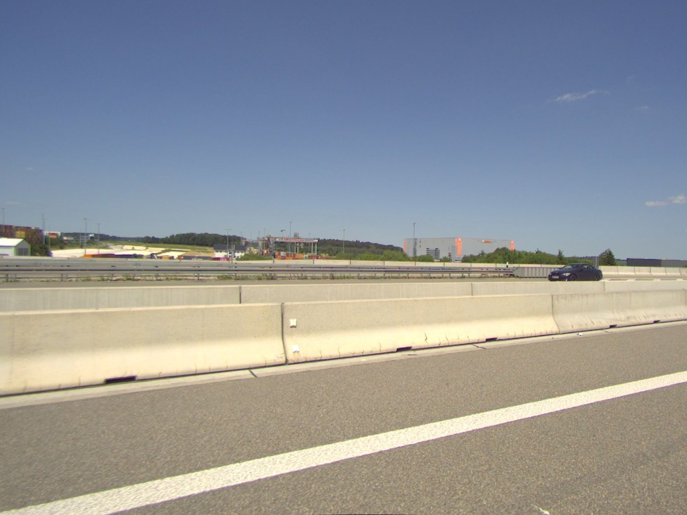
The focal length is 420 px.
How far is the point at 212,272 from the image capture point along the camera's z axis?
2487 cm

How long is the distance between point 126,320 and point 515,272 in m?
34.5

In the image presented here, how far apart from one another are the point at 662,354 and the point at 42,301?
999cm

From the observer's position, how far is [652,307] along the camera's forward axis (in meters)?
10.8

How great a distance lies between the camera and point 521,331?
26.8ft

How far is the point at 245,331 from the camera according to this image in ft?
19.3

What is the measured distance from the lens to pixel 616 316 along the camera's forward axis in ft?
32.5

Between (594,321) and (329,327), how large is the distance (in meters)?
6.66

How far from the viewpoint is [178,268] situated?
74.9 ft

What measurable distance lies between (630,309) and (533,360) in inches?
236

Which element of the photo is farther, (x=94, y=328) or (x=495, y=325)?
(x=495, y=325)

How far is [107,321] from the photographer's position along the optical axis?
515cm

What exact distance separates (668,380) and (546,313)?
3.56 meters

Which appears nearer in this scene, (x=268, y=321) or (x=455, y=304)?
(x=268, y=321)

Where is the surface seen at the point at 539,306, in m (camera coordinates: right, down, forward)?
(4.13, 1.00, 8.67)

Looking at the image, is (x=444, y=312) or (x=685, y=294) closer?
(x=444, y=312)

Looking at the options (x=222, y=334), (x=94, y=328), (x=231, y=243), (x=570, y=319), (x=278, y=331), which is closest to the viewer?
(x=94, y=328)

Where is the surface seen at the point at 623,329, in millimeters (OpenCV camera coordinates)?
(6243, 1550, 9060)

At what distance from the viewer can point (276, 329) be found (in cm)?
609

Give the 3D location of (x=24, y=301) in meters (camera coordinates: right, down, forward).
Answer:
(-4.85, 0.65, 6.75)

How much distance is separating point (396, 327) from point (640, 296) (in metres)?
7.76

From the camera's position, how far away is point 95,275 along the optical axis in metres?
21.8

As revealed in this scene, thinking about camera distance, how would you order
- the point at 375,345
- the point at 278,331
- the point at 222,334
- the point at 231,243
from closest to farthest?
1. the point at 222,334
2. the point at 278,331
3. the point at 375,345
4. the point at 231,243
